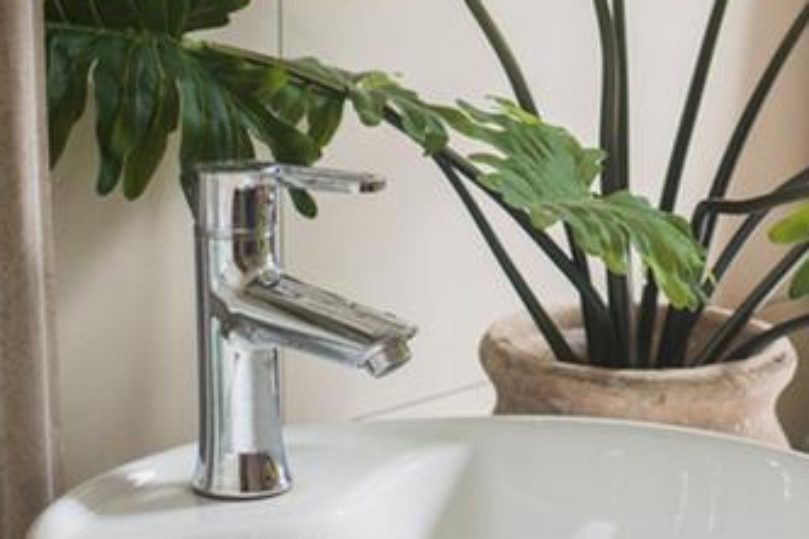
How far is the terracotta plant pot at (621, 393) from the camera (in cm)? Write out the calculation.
Edge pixels: (478, 354), (788, 387)
Physical size ~ 16.9 cm
Apparent size = sqrt((788 - 478)**2 + (387 - 354)**2) = 312 px
Focal length ~ 2910 px
Distance = focal length * physical size / apparent size = 2910 * 16.9 / 312 = 157.6 cm
